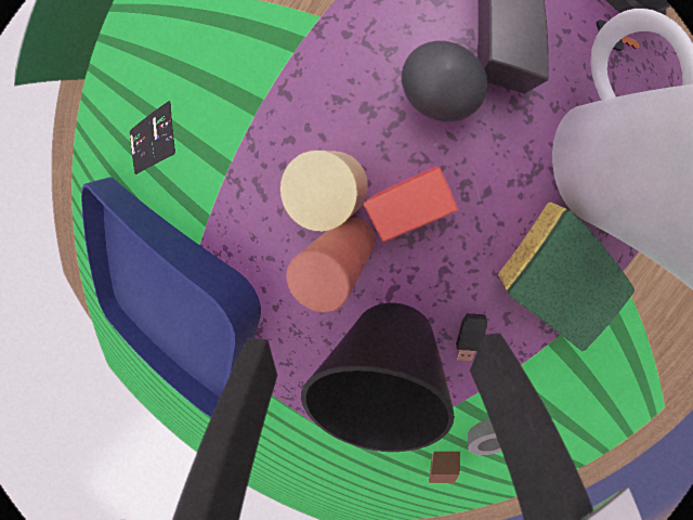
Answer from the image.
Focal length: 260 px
distance from camera to the ball seen at (444, 80): 3.2 in
the block seen at (410, 204) to the USB stick seen at (470, 335) straight line: 4.2 in
farther one between the cylinder seen at (331, 265) and the USB stick seen at (470, 335): The USB stick
est. distance the cylinder seen at (331, 265) to the sponge seen at (566, 277): 5.2 in
the sponge seen at (566, 277) vs the cup seen at (381, 397) farther: The cup
camera range to the block seen at (410, 204): 4.6 in
the point at (403, 402) z distance from camera: 6.3 in
